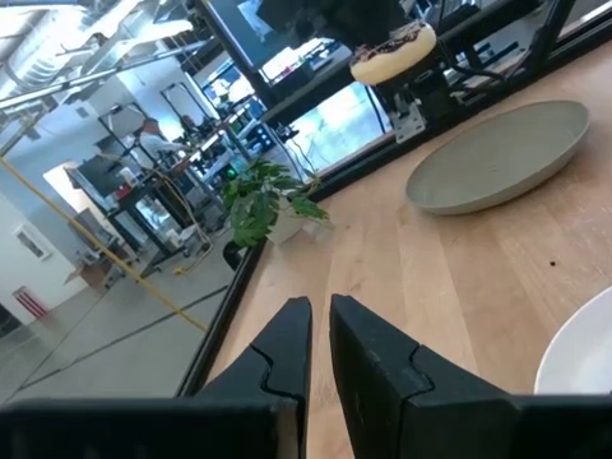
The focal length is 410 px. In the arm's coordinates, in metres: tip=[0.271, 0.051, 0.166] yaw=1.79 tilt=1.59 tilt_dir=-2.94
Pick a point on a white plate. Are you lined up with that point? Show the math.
White plate: at (589, 364)
Spot straight below the gripper: below the image
Gap right in the image ~ 0.083 m
Gap up in the image ~ 0.091 m
Image right, in the arm's axes = (cos(yaw), sin(yaw)) = (cos(1.79), sin(1.79)) = (-0.217, 0.976)
Image up, in the arm's axes = (-sin(yaw), cos(yaw)) = (-0.976, -0.217)
Move = gap right * image right + gap up * image up = 0.083 * (-0.217, 0.976) + 0.091 * (-0.976, -0.217) = (-0.107, 0.061) m
New position = tip + move = (0.271, 0.051) + (-0.107, 0.061) = (0.164, 0.112) m
Length of the move = sqrt((-0.107)**2 + 0.061**2) = 0.123 m
Lined up (within 0.02 m)? 0.123 >= 0.02, so no
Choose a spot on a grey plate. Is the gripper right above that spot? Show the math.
Grey plate: at (513, 151)
Spot straight below the gripper: below the image
Gap right in the image ~ 0.200 m
Gap up in the image ~ 0.357 m
Image right, in the arm's axes = (cos(yaw), sin(yaw)) = (cos(1.79), sin(1.79)) = (-0.217, 0.976)
Image up, in the arm's axes = (-sin(yaw), cos(yaw)) = (-0.976, -0.217)
Move = gap right * image right + gap up * image up = 0.200 * (-0.217, 0.976) + 0.357 * (-0.976, -0.217) = (-0.392, 0.118) m
New position = tip + move = (0.271, 0.051) + (-0.392, 0.118) = (-0.121, 0.169) m
Length of the move = sqrt((-0.392)**2 + 0.118**2) = 0.409 m
Lined up (within 0.02 m)? 0.409 >= 0.02, so no
